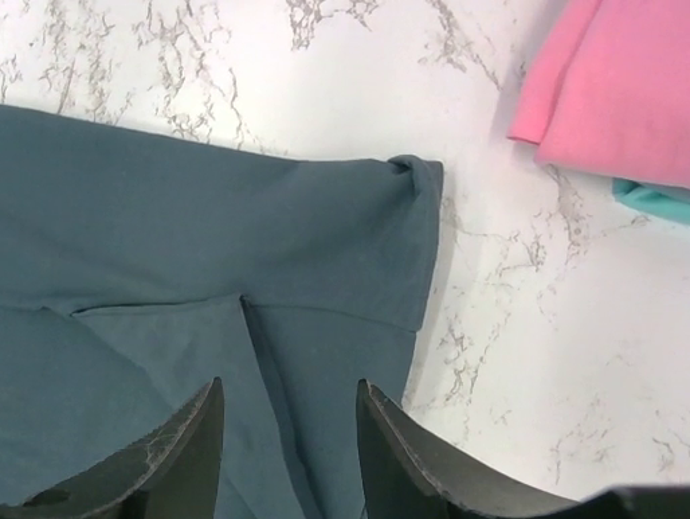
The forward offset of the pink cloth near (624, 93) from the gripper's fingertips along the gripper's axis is 19.6 centimeters.
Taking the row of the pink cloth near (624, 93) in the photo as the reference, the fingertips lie below it.
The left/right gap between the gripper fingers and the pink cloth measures 18.2 centimeters to the right.
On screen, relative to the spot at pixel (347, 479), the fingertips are higher.
